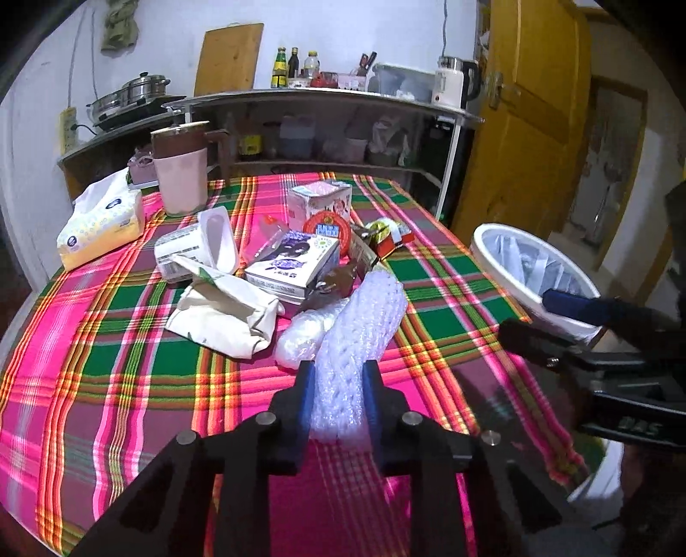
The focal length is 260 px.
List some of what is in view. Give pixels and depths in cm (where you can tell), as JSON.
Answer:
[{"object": "white foam net sleeve", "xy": [365, 326]}, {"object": "red-lidded cup", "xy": [329, 231]}, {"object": "white tub", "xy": [215, 244]}, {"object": "tissue pack", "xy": [101, 225]}, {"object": "blue carton", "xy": [292, 266], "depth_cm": 18.9}, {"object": "plaid tablecloth", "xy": [129, 377], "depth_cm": 13.7}]

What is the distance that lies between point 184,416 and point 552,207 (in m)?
1.815

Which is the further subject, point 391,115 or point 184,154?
point 391,115

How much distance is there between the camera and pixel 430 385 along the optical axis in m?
0.163

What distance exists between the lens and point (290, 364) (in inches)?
6.00

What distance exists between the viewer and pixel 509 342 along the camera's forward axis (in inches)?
4.59

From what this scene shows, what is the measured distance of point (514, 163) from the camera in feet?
3.023

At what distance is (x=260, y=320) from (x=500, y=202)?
1330 millimetres

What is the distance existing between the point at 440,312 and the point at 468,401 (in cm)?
8.7

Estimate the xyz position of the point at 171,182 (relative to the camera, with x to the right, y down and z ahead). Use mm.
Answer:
(-238, -165, 288)

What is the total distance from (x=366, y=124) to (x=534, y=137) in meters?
0.866

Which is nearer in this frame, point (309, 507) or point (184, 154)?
point (309, 507)

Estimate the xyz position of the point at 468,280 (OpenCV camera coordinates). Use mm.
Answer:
(138, -21, 260)

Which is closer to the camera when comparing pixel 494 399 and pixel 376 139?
pixel 494 399

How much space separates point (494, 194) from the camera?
3.370 ft

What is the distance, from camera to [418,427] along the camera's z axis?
6.9 cm

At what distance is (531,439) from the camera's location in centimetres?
12.8

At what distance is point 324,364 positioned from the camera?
0.127 meters
